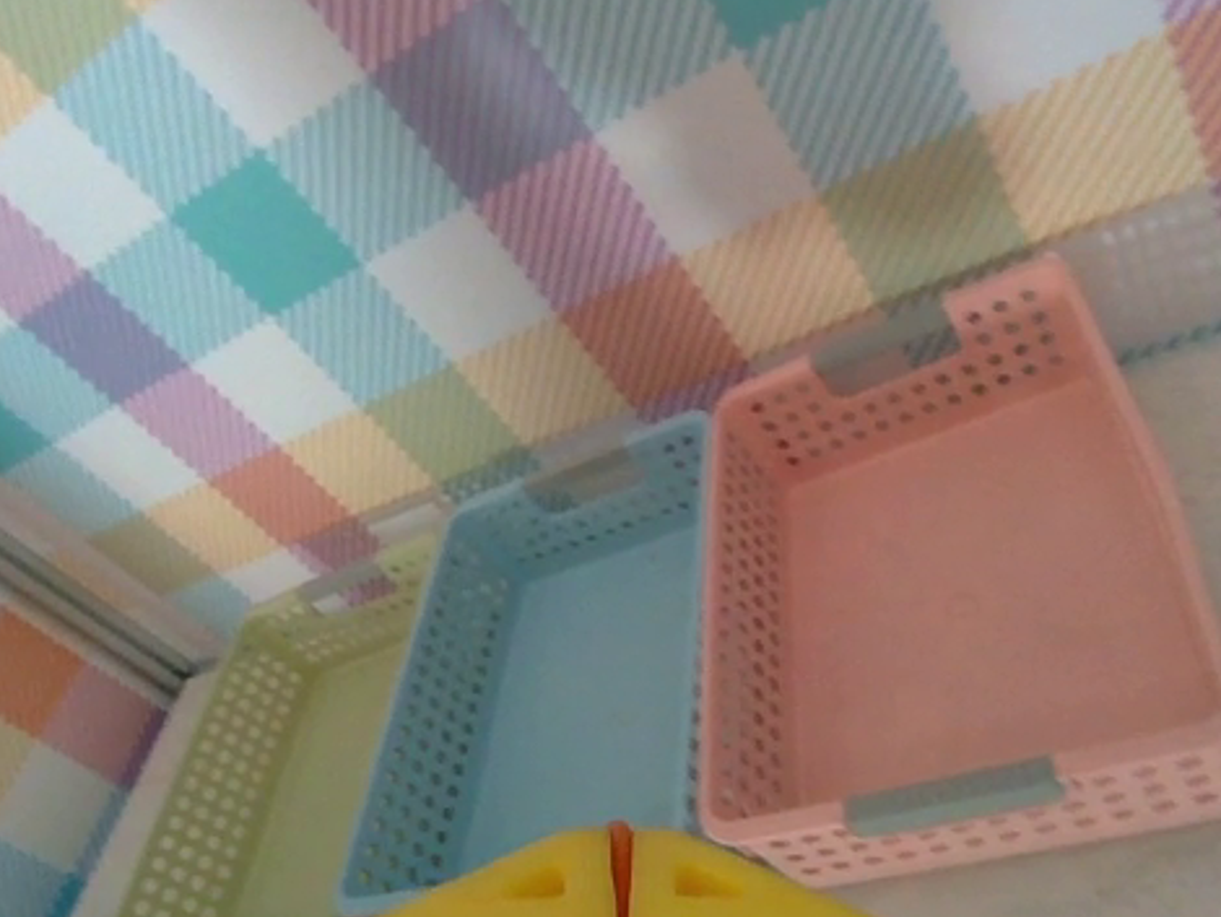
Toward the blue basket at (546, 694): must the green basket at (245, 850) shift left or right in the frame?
right
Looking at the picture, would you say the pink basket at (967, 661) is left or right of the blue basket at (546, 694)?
right
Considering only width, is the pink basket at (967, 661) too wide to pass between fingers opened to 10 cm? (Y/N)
Y.
